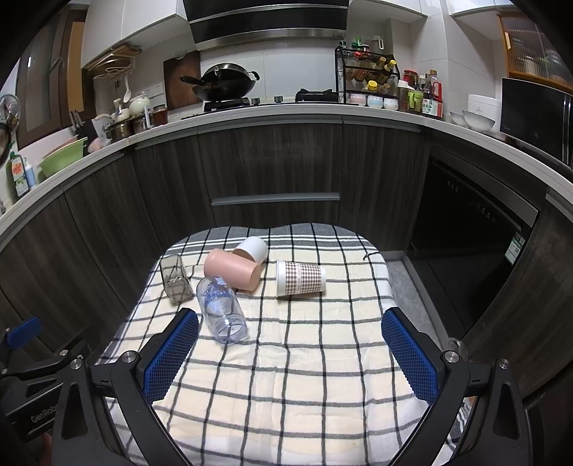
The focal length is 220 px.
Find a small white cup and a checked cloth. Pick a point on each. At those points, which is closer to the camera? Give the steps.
Small white cup: at (253, 248), depth: about 47.4 cm
Checked cloth: at (313, 387), depth: about 28.3 cm
Comparison: 28.3 < 47.4
Answer: checked cloth
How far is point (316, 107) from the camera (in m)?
0.71
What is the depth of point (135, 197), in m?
0.88
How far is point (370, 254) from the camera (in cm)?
52.7
